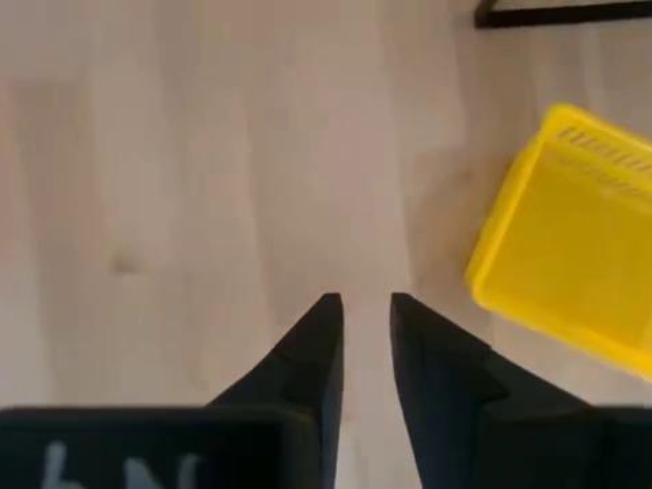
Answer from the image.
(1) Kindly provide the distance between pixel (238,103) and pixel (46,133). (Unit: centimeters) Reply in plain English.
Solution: approx 12.5 centimeters
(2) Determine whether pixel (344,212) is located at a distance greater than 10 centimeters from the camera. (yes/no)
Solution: yes
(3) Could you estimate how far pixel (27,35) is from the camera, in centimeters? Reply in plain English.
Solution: Depth: 27.7 centimeters.
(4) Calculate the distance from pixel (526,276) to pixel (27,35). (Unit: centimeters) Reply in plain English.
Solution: I get 36.0 centimeters.
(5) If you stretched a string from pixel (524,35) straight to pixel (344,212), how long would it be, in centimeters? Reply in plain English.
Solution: Just about 17.2 centimeters.
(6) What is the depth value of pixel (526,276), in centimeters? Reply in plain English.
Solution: Somewhere near 28.7 centimeters.
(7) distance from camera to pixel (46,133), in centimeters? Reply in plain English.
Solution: About 27.5 centimeters from the camera.
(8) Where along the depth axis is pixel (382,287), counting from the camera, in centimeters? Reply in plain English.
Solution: The camera is 28.4 centimeters from pixel (382,287).
